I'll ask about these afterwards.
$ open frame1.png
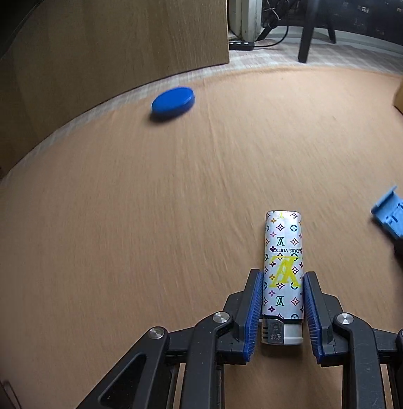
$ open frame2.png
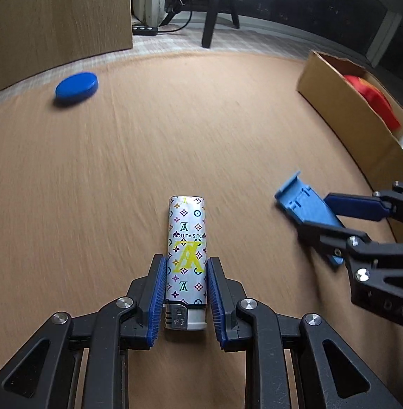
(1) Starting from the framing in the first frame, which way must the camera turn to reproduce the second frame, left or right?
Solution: right
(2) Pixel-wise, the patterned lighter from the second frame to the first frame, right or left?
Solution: right
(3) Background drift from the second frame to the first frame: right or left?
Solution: right
